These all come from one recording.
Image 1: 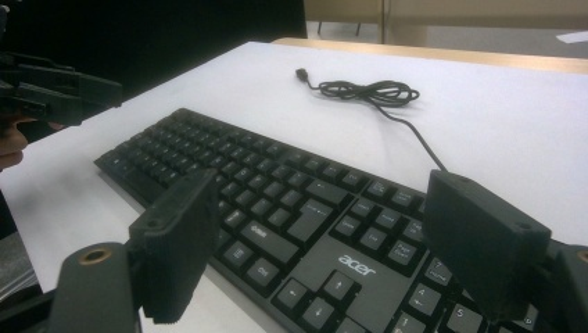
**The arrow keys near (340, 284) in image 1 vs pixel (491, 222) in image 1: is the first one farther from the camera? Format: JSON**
{"value": true}

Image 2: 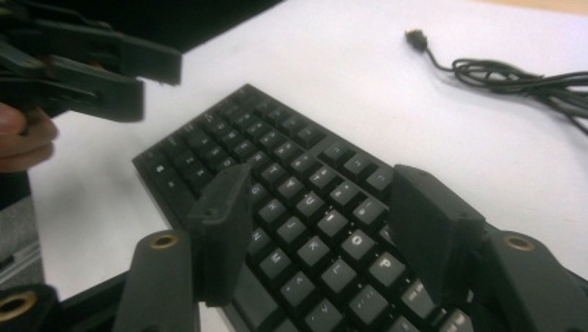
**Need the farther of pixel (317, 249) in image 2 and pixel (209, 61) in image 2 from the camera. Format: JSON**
{"value": "pixel (209, 61) in image 2"}

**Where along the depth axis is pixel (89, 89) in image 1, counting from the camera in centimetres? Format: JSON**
{"value_cm": 32.4}

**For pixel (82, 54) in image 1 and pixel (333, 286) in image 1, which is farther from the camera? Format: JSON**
{"value": "pixel (82, 54) in image 1"}

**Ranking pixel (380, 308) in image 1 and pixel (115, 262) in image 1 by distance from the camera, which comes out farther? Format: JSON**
{"value": "pixel (380, 308) in image 1"}

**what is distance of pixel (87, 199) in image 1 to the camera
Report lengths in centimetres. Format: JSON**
{"value_cm": 31.4}

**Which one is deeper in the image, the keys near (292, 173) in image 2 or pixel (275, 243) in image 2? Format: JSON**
{"value": "keys near (292, 173) in image 2"}

